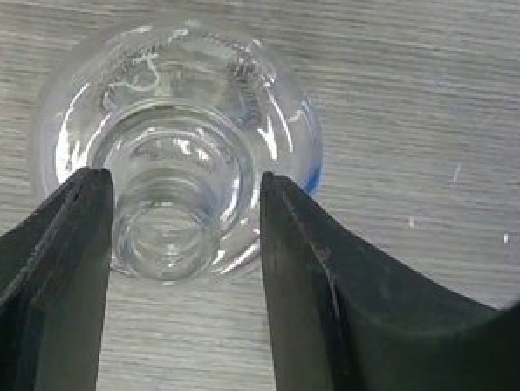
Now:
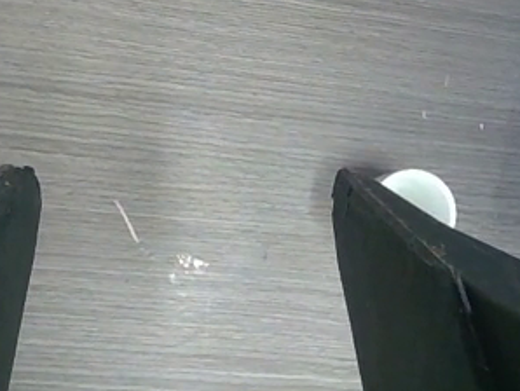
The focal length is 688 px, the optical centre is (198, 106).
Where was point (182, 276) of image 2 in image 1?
out of view
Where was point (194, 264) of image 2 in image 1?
out of view
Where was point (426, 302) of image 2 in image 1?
on the gripper
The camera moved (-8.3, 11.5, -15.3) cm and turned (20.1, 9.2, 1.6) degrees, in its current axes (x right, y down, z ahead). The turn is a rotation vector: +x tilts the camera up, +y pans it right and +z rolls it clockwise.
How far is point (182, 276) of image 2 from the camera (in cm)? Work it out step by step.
Same point in image 1: out of view, so can't triangulate
Estimated depth ≈ 34.8 cm
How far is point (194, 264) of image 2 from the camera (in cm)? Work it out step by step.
Same point in image 1: out of view, so can't triangulate
Estimated depth ≈ 35.0 cm
